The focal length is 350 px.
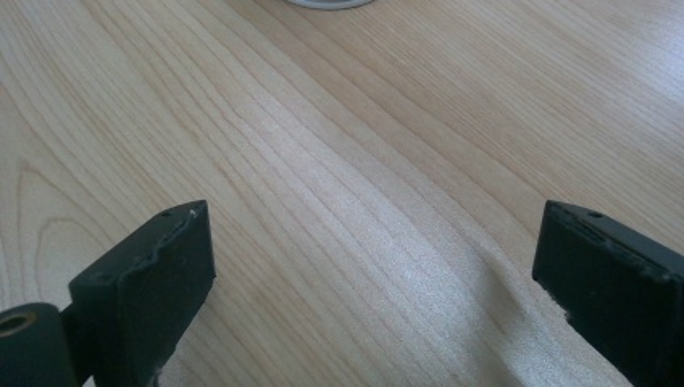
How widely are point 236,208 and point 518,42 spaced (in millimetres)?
141

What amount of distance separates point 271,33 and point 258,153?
0.218ft

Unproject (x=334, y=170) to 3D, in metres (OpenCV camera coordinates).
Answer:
(-0.002, -0.008, 0.129)

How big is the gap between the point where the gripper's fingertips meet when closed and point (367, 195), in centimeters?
1.3

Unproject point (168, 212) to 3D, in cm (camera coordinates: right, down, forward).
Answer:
(-4.0, 0.4, 8.1)

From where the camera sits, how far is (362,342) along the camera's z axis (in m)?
0.103

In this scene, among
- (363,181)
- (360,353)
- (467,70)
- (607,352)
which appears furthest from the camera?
(467,70)

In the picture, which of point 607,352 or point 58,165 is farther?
point 58,165

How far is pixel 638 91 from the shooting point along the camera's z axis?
14.2 centimetres

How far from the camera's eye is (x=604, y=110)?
138 millimetres

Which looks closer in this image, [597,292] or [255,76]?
[597,292]

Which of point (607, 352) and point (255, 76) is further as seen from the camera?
point (255, 76)

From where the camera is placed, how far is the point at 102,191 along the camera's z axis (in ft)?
0.418

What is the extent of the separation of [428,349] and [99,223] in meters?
0.117

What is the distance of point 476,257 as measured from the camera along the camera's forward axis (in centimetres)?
11.3

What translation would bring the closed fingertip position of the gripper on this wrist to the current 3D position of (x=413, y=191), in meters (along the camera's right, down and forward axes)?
(0.017, -0.007, 0.012)

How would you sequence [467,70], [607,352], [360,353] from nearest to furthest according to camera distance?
[607,352]
[360,353]
[467,70]

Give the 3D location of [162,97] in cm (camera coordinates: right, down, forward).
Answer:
(-7.5, -4.0, 14.7)

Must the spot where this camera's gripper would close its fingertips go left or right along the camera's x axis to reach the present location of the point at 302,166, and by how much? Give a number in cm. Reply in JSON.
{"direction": "left", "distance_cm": 2.3}

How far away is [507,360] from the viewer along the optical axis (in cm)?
10.0

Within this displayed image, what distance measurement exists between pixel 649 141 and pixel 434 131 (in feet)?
0.264

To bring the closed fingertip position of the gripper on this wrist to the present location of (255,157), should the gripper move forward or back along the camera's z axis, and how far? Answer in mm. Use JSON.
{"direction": "forward", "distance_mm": 20}

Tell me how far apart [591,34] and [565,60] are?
0.022 metres

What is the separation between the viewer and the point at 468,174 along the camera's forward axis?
0.127 m

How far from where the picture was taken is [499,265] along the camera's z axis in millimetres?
112

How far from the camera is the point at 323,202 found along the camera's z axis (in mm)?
123

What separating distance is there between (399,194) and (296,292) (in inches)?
1.91
